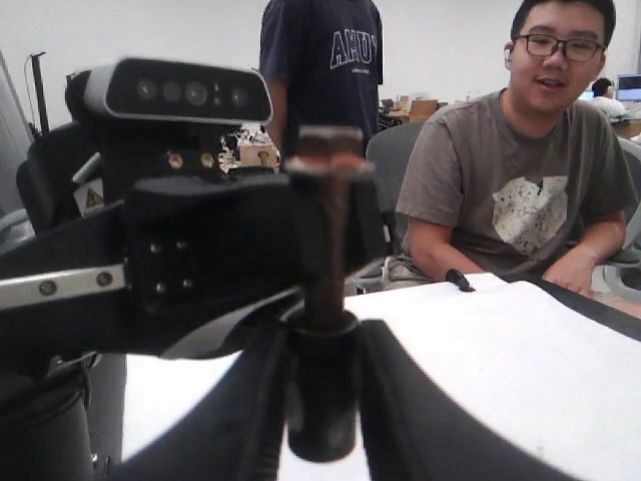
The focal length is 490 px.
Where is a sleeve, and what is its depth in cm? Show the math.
Pixel: (431, 197)
Opposite edges: (425, 221), (447, 129)
Size in pixels = sqrt((447 - 425)**2 + (221 - 129)**2) = 95 px
Actual size ~ 17.8 cm
Distance from the camera = focal length * actual size / size in pixels = 490 * 17.8 / 95 = 91.8 cm
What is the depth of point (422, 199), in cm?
94.5
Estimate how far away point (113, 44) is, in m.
4.293
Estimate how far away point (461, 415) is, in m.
0.077
